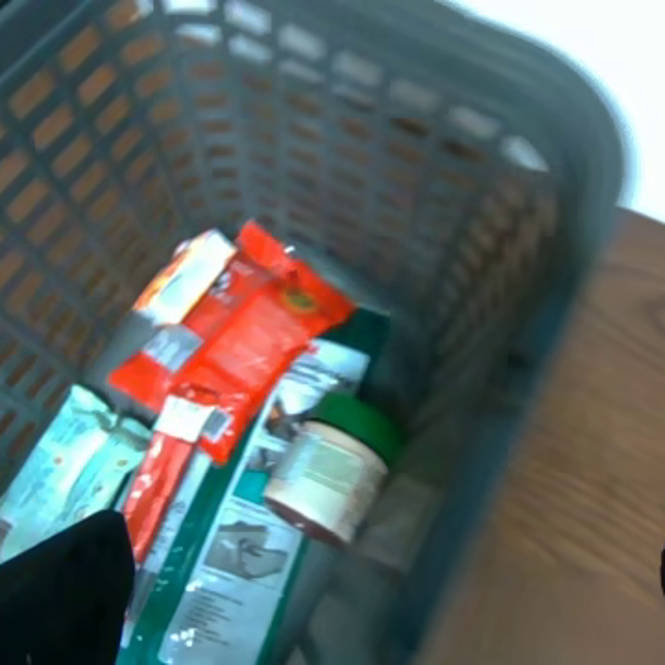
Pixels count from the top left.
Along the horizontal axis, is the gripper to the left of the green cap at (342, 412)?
Nope

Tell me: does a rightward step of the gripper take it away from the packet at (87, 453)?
Yep

